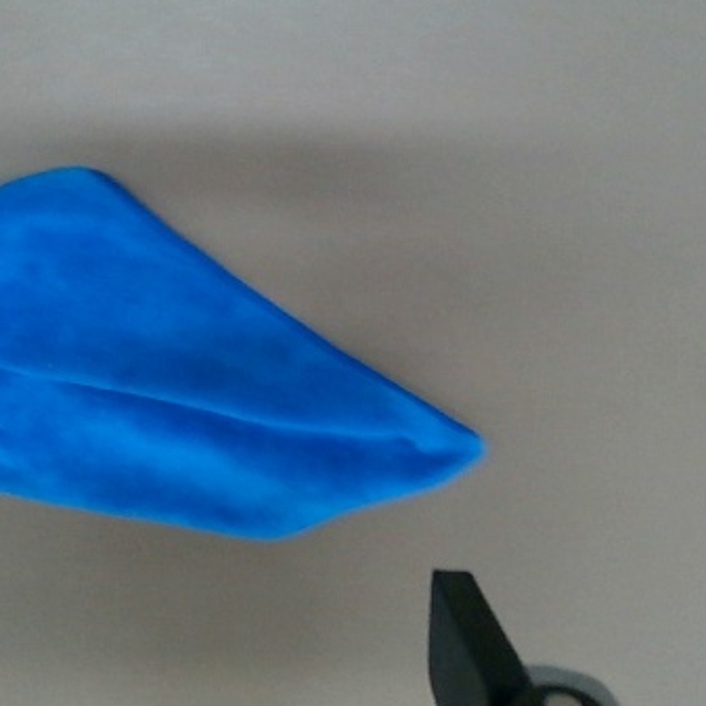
Straight-line range from the fingertips to the blue towel at (x=30, y=342): 10 in.
